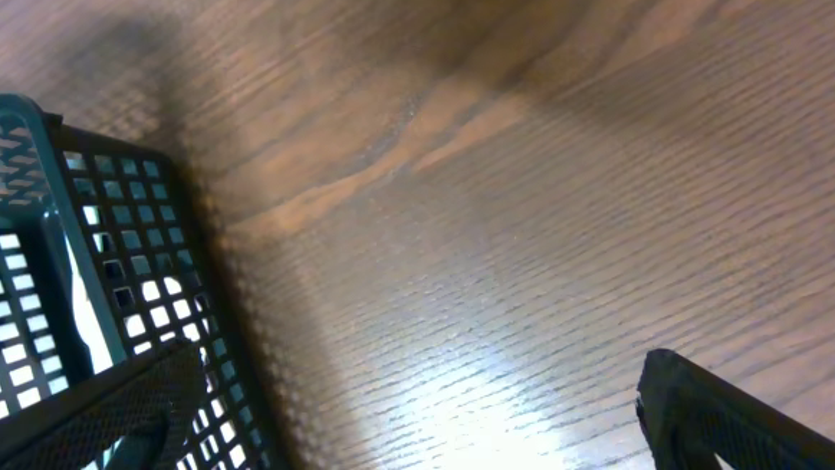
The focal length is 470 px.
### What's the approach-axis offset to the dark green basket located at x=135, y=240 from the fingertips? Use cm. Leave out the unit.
11.1

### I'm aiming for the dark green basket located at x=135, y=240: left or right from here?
left

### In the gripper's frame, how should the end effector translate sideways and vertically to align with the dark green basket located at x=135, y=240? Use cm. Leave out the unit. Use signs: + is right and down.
(-12.8, 2.8)

